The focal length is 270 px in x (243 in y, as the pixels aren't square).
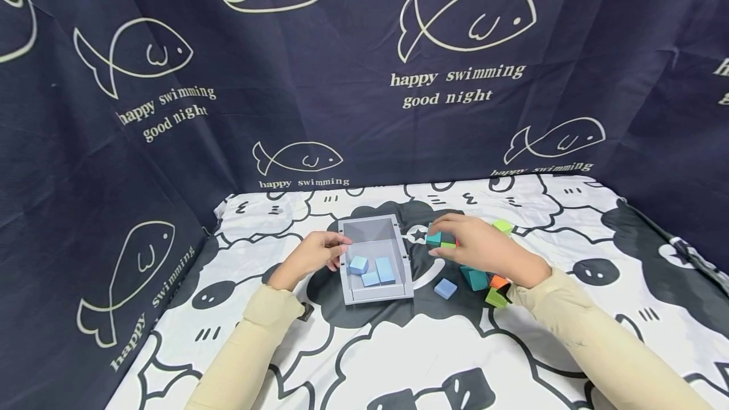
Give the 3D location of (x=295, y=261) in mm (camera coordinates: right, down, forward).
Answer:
(-99, 99, 423)

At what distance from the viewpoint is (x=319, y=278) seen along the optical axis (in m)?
0.555

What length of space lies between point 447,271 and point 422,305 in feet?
0.309

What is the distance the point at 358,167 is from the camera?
2.293 feet

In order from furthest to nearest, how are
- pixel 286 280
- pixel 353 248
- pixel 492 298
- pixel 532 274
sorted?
pixel 353 248, pixel 492 298, pixel 286 280, pixel 532 274

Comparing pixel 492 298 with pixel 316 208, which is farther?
pixel 316 208

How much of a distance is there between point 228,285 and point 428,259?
420mm

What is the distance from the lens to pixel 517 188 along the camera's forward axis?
2.322 feet

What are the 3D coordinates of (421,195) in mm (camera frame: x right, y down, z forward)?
(169, -26, 718)

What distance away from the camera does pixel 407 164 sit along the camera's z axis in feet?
2.249

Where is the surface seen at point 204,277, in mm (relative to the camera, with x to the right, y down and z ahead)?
(-329, 173, 573)

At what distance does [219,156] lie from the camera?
709mm

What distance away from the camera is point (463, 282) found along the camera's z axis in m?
0.504

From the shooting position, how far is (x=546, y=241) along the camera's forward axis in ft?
1.853

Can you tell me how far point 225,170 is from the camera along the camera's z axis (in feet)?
2.415

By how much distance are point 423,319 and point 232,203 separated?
1.986 feet

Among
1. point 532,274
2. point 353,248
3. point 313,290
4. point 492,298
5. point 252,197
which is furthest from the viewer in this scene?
point 252,197

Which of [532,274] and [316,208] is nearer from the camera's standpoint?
[532,274]

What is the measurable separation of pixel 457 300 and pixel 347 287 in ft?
0.657

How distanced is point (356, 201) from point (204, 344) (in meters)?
0.461

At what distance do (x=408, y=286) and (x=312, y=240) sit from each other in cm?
19.0

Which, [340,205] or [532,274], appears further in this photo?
[340,205]

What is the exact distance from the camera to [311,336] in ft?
1.495
